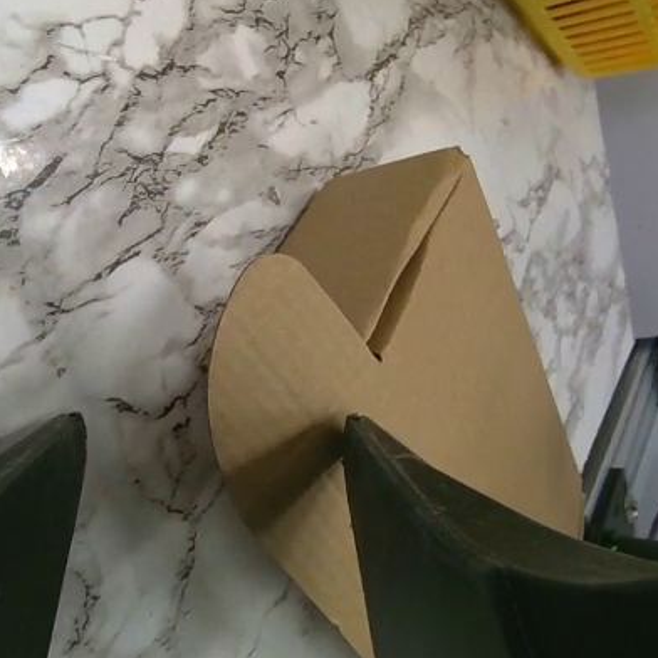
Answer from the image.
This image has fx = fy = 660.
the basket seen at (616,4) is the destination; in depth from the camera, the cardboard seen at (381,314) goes farther
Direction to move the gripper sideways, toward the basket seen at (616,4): right.
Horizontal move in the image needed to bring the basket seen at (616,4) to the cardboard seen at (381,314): left.
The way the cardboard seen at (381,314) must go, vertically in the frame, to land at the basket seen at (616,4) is up.
